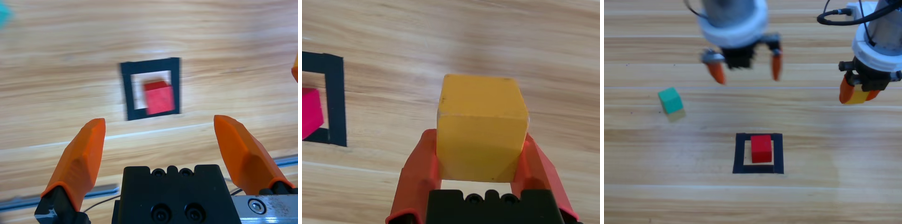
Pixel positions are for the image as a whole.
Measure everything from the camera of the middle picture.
distance camera the spot at pixel (486, 46)
Report lengths in metres. Number only. 0.235
Find the distance between the black tape rectangle @ (335, 99) and the camera. Report lengths in metres. Number only. 0.264
Need depth of the spot at pixel (401, 49) from the camera. Report lengths in metres. Number only. 0.241
what is distance of the yellow cube @ (480, 127) to the camera
Report lengths in metres. Number only. 0.112
Calculate the distance from the yellow cube @ (480, 127) to the spot at pixel (486, 46). Report lengths in metres. Number only. 0.143
Check the photo: how much farther is the spot at pixel (471, 102) than the spot at pixel (539, 223)? Report lengths in metres. Number only. 0.049
